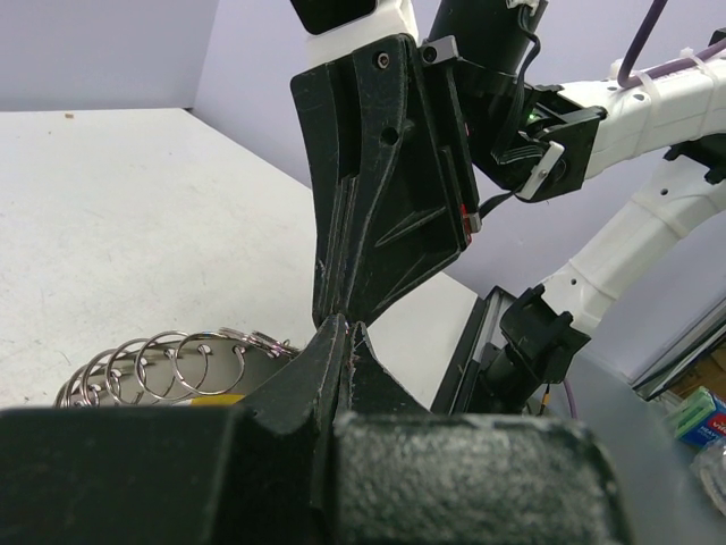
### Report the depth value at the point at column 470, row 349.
roughly 0.647 m

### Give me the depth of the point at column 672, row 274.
roughly 0.710 m

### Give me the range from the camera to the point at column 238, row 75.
roughly 0.895 m

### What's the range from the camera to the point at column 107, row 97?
roughly 0.755 m

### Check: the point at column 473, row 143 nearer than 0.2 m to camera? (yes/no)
no

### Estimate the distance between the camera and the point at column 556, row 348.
roughly 0.491 m

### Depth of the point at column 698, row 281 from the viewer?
roughly 0.697 m

